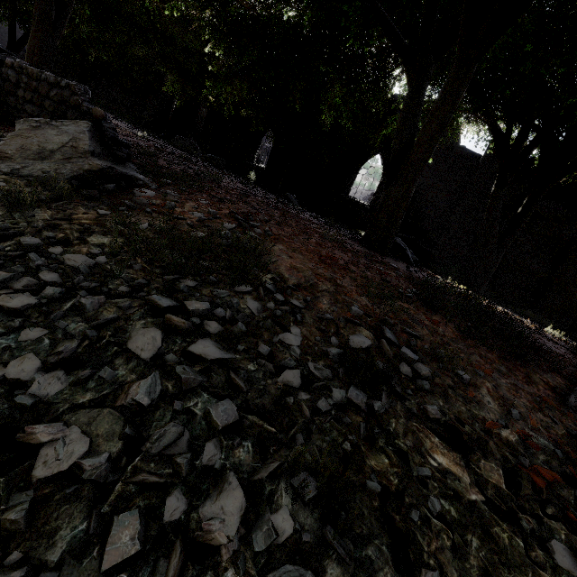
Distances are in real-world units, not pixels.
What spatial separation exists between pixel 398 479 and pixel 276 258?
227 centimetres

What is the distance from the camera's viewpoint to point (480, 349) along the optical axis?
2895 millimetres

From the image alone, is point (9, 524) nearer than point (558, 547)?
Yes

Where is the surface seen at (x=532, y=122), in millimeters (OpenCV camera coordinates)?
(6290, -4290, 7441)

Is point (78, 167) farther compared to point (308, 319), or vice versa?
point (78, 167)

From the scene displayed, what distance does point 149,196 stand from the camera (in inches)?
138

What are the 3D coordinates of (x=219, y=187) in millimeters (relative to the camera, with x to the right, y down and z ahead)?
(-1179, -1719, 4934)

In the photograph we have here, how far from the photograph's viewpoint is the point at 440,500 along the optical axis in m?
1.43

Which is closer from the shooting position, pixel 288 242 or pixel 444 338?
pixel 444 338

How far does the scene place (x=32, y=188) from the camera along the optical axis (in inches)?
103

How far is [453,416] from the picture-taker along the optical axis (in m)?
1.97

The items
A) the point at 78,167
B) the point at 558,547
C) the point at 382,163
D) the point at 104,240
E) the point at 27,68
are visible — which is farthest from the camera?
the point at 382,163

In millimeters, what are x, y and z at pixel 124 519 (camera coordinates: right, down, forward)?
(-551, 779, 972)

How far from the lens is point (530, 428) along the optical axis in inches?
83.6

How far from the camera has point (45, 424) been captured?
3.75 ft

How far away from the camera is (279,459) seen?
1.35m

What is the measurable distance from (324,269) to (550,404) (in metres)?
2.34

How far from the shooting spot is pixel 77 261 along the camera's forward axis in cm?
207

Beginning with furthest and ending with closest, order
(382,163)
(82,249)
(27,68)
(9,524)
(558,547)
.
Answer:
(382,163) → (27,68) → (82,249) → (558,547) → (9,524)

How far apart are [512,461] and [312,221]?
4.58 m

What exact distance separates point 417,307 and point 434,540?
233 centimetres

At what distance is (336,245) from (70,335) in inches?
136

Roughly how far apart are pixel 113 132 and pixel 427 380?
4846 millimetres
